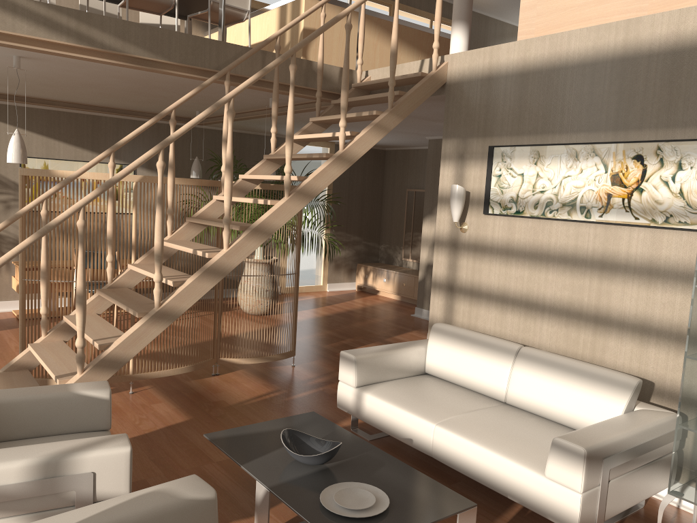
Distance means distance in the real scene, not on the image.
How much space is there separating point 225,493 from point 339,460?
2.23 feet

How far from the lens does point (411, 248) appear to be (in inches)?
386

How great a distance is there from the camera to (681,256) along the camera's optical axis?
331 centimetres

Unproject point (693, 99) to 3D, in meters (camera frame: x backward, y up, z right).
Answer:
(-3.24, 0.87, 1.85)

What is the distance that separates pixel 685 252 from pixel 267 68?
2635 mm

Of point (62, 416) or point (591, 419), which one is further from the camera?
point (591, 419)

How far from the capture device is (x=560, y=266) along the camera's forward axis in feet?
12.8

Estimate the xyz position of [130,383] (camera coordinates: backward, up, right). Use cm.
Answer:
(-457, -92, -165)

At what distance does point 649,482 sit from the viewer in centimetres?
297

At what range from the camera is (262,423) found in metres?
3.35

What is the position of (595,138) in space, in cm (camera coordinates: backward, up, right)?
(-369, 75, 151)

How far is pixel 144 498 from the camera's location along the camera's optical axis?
195 cm

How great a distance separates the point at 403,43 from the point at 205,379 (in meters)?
4.45

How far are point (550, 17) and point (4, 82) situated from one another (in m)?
5.07

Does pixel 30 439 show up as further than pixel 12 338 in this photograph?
No

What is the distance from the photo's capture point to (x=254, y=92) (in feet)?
18.3

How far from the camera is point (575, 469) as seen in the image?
260cm

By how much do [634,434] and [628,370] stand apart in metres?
0.81

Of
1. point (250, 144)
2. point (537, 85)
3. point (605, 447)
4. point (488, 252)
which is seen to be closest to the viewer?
point (605, 447)

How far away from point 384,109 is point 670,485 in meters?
3.94

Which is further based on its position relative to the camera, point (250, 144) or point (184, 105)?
point (250, 144)

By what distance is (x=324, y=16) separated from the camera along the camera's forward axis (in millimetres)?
5003

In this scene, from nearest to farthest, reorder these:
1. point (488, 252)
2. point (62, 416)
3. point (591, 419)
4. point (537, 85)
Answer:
point (62, 416), point (591, 419), point (537, 85), point (488, 252)
